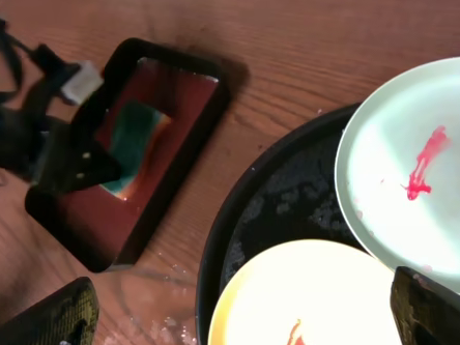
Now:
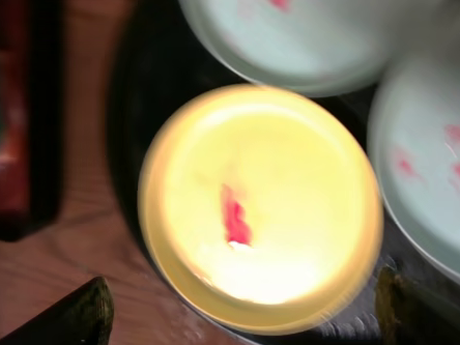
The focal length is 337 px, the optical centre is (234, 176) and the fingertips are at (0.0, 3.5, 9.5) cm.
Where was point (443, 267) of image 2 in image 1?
out of view
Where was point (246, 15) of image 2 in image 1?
[376, 194]
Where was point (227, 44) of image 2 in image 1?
[353, 205]
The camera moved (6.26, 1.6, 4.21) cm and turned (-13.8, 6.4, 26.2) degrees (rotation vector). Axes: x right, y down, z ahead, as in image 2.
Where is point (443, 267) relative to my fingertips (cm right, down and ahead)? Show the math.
In image 1: out of view, so can't triangulate
Depth by eye ≈ 21.5 cm
Right of the camera ≈ 13.5 cm
Down from the camera ≈ 5.9 cm
Offset = (right, down, depth) - fingertips = (13.5, 5.9, 21.5) - (0.0, 3.5, 9.5) = (13.5, 2.4, 12.0) cm
Between the fingers? no
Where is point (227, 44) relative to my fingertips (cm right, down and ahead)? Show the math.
In image 1: (353, 205)
Lens distortion: small
Without the rotation = (353, 205) rotated by (13.8, -6.4, -26.2) degrees = (298, 79)
Disparity in x = 298 - 227 = 71 px
Pixels from centre = 298 - 234 = 64 px
Depth = (focal length · move right - pixels from centre · move ahead) / disparity = (337 · 6.26 - 64 · 4.21) / 71 = (2109.62 - 269.44) / 71 = 1840.18 / 71 = 25.9 cm
Right of the camera ≈ -0.5 cm
Down from the camera ≈ -10.3 cm
Offset = (right, down, depth) - fingertips = (-0.5, -10.3, 25.9) - (0.0, 3.5, 9.5) = (-0.5, -13.8, 16.4) cm
Between the fingers? no
